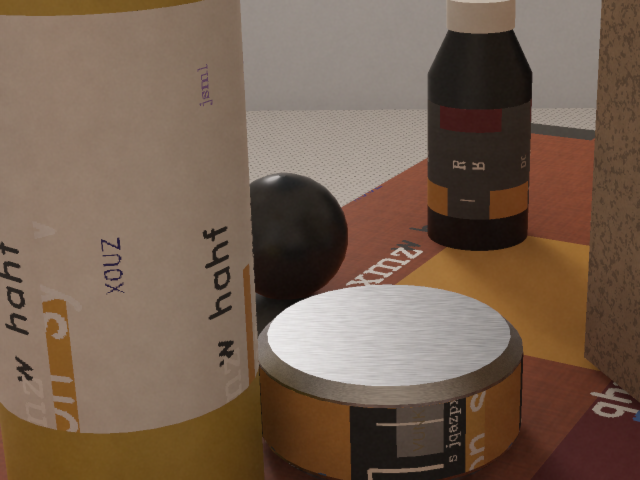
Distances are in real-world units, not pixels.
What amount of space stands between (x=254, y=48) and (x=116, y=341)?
3.75 metres

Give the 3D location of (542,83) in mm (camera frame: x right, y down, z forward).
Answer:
(717, -504, 3970)

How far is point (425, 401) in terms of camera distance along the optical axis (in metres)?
0.35

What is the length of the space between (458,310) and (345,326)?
0.04 metres

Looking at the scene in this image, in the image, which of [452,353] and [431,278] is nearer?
[452,353]

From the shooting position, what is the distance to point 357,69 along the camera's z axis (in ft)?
13.14

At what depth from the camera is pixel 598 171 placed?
0.41 m

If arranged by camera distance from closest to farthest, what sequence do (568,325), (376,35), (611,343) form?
(611,343), (568,325), (376,35)

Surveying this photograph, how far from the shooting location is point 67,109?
0.29 meters

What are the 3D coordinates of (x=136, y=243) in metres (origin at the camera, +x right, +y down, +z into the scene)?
(-0.046, 0.001, 0.308)

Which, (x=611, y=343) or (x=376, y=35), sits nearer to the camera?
(x=611, y=343)

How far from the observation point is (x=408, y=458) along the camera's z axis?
360 mm

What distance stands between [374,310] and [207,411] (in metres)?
0.09

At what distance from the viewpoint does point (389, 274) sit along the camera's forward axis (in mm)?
530

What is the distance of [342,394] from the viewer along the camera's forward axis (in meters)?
0.36

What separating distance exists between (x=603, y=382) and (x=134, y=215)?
0.20 metres

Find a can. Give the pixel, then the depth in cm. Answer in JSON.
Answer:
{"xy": [390, 384], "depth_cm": 35.7}

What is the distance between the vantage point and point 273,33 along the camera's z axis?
13.077 feet
